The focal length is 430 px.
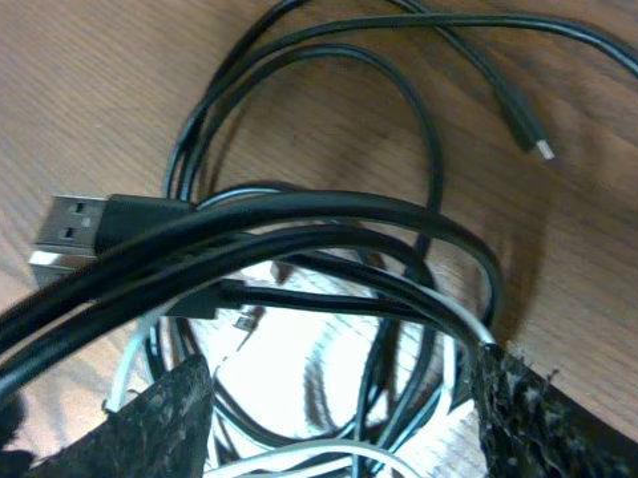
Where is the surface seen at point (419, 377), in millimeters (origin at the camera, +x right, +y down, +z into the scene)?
(38, 52, 160)

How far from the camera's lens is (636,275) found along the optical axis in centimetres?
13.6

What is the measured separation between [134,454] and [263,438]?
5.36 inches

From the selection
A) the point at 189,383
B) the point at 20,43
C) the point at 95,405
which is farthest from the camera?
the point at 20,43

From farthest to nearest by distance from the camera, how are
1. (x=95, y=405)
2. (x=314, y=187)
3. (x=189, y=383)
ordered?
(x=95, y=405), (x=314, y=187), (x=189, y=383)

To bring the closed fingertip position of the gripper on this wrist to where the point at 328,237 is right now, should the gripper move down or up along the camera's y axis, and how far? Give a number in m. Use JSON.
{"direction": "up", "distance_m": 0.035}

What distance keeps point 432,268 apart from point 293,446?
0.091m

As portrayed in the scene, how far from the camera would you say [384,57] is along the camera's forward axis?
16.9cm

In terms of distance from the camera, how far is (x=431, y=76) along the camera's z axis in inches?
6.37

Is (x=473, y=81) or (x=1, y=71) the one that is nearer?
(x=473, y=81)

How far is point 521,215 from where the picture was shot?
5.89 inches

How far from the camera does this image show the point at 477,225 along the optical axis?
0.509 feet

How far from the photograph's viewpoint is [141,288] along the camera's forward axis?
6.7cm

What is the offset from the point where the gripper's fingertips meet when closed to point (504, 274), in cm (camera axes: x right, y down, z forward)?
(6.3, -2.2, 5.7)

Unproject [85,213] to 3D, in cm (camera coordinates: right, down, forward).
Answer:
(-4.7, -0.5, 8.9)

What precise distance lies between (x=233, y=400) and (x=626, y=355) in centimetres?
15.5

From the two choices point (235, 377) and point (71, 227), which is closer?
point (71, 227)

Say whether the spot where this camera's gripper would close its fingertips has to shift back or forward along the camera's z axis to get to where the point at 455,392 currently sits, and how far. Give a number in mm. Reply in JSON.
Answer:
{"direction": "forward", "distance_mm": 62}

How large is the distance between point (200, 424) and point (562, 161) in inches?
5.42

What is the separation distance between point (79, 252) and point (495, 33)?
151mm

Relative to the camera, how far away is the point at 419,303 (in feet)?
0.351

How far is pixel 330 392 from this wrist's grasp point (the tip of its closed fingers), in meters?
0.088

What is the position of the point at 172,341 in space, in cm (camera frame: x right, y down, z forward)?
(-7.0, 4.9, 20.7)

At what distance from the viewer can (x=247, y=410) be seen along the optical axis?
7.59 inches

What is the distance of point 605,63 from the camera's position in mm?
140

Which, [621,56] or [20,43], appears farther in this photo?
[20,43]

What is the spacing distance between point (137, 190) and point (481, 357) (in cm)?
18.8
